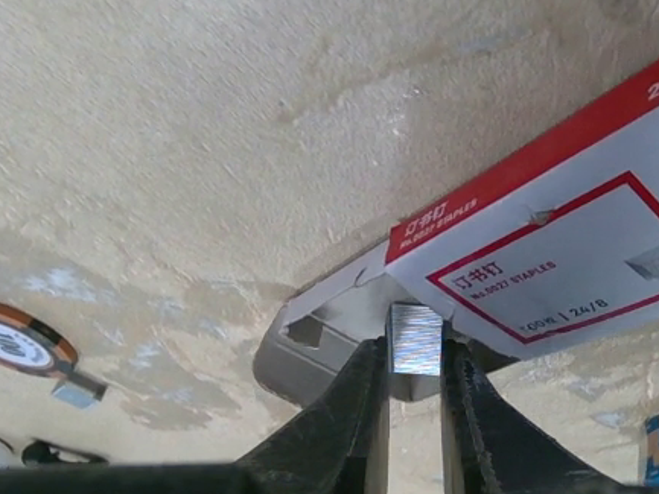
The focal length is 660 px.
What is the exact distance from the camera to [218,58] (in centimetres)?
10.8

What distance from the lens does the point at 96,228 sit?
0.155 meters

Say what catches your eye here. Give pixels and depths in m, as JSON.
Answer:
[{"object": "red-and-white staple box", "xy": [618, 230], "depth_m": 0.094}]

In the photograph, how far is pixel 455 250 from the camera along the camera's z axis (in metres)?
0.110

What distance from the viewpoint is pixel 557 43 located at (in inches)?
3.46

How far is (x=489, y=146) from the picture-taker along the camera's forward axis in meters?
0.105

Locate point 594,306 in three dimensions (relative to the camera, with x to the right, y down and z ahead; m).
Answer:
(0.046, 0.010, 0.109)

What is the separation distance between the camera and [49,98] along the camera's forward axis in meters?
0.126

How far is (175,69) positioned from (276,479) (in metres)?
0.069

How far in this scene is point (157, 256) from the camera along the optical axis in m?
0.157

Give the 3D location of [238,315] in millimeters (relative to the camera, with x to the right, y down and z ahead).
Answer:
(-22, 17, 168)

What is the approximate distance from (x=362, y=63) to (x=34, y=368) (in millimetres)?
171

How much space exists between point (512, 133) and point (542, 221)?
0.048 ft

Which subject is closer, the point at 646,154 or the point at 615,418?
the point at 646,154

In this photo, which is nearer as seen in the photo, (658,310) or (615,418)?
(658,310)

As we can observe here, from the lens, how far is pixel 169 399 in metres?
0.222

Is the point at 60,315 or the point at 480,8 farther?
the point at 60,315

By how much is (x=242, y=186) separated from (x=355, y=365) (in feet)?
0.132
